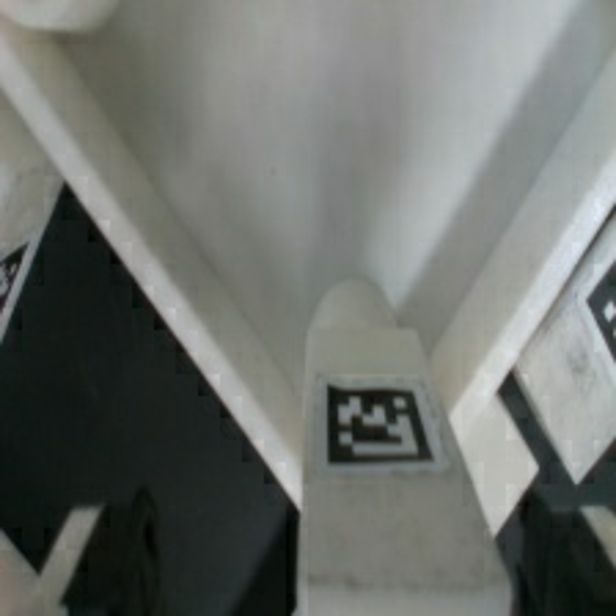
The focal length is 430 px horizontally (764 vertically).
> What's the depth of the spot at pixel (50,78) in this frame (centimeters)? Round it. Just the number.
12
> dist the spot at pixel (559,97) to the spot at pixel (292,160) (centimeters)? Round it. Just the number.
8
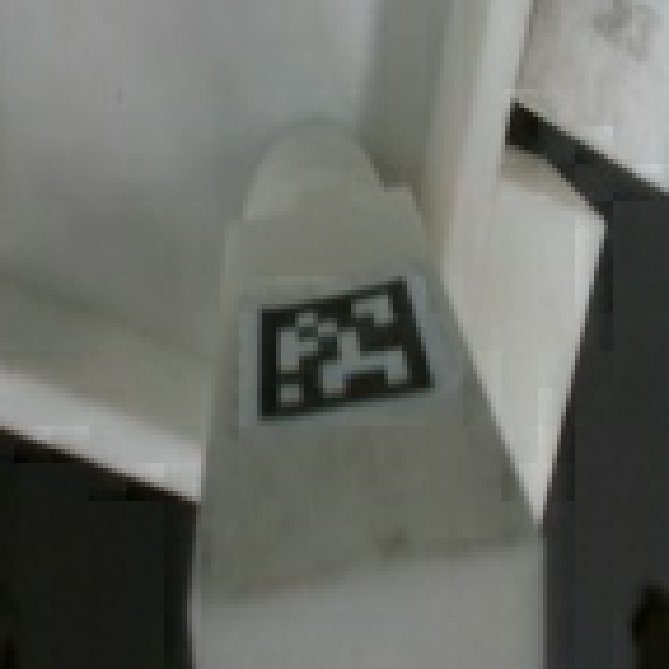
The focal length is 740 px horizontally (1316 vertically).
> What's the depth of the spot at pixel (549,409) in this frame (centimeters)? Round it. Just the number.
14
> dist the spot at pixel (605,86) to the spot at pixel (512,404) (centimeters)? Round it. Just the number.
4
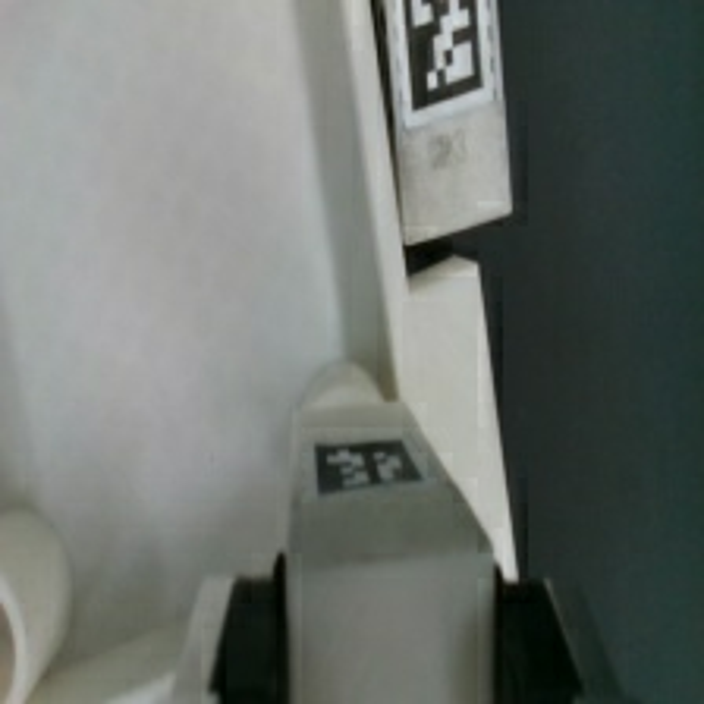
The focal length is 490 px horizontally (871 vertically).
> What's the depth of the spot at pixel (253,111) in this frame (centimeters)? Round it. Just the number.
16
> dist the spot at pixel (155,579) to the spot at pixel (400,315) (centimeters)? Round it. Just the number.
10
